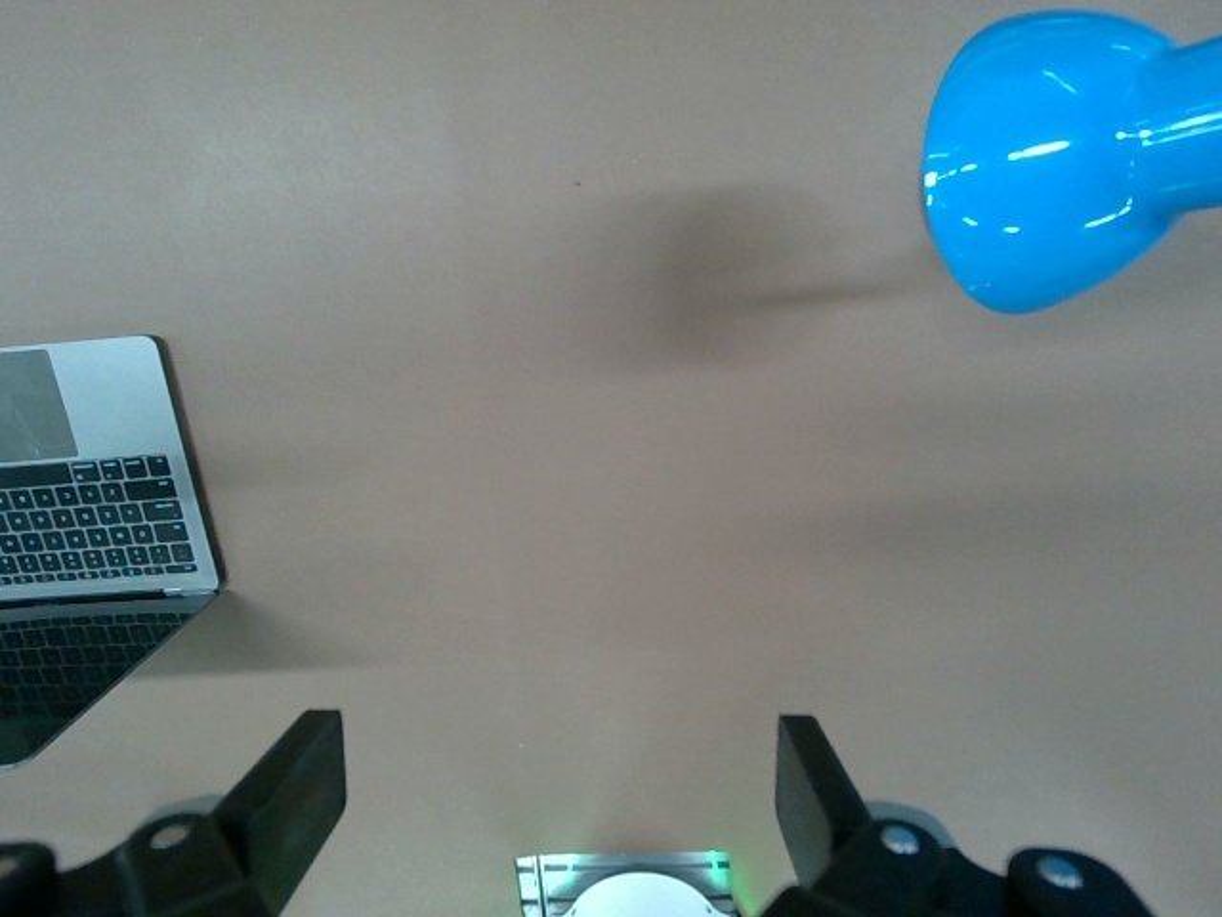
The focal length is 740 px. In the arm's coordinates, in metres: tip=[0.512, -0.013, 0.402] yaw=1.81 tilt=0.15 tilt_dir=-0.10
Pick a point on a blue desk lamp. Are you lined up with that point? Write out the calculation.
Blue desk lamp: pixel (1075, 132)
Where the gripper would land: (623, 402)
Gap right in the image ≈ 0.171 m
Gap up in the image ≈ 0.143 m
Image right, in the arm's axes = (cos(yaw), sin(yaw)) = (cos(1.81), sin(1.81)) = (-0.237, 0.972)
Image up, in the arm's axes = (-sin(yaw), cos(yaw)) = (-0.972, -0.237)
Move = gap right · image right + gap up · image up = 0.171 · (-0.237, 0.972) + 0.143 · (-0.972, -0.237) = (-0.180, 0.132) m
New position = tip + move = (0.512, -0.013) + (-0.180, 0.132) = (0.332, 0.119) m
Length of the move = √((-0.180)² + 0.132²) = 0.223 m
Lined up (within 0.02 m)? 0.223 ≥ 0.02, so no
